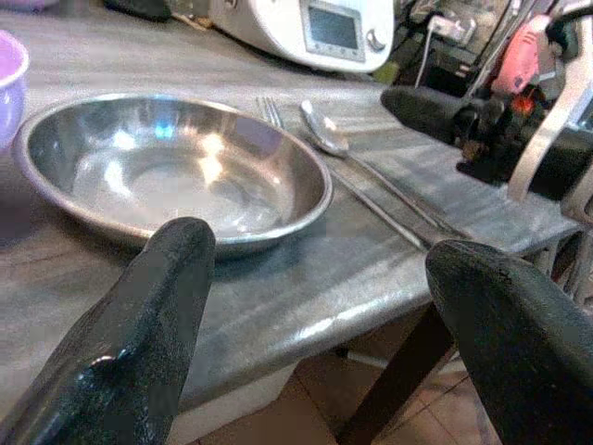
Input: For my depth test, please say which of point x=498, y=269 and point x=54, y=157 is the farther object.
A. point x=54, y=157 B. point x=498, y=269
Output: A
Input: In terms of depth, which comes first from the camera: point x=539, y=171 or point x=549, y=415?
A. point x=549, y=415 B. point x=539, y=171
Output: A
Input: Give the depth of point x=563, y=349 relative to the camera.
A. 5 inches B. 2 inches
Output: B
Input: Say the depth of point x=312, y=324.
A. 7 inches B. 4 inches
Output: A
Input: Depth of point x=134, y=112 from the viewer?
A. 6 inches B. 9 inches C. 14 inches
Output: B
